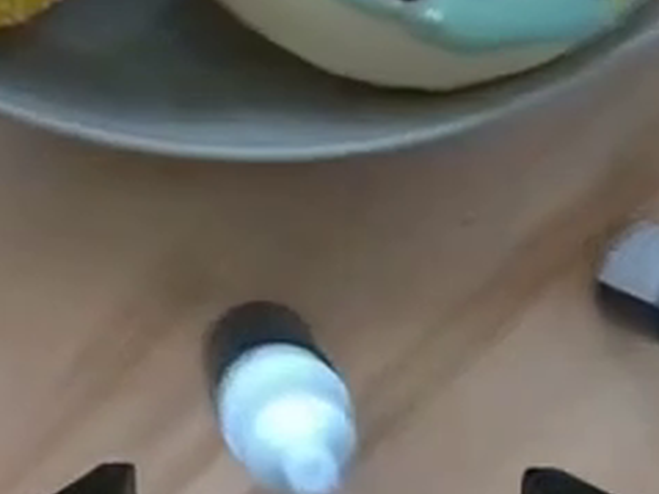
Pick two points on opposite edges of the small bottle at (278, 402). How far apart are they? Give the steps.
Actual size ~ 1.7 cm
Endpoints: (218, 416), (344, 389)
Size in pixels = sqrt((344 - 218)**2 + (416 - 389)**2) = 129 px
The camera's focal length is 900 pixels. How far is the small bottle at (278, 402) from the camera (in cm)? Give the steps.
Depth = focal length * actual size / size in pixels = 900 * 1.7 / 129 = 11.9 cm
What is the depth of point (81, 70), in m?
0.119
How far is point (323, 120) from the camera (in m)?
0.121
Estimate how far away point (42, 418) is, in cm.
14.9
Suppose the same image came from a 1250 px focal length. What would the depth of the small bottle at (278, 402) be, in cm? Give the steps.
Depth = focal length * actual size / size in pixels = 1250 * 1.7 / 129 = 16.5 cm
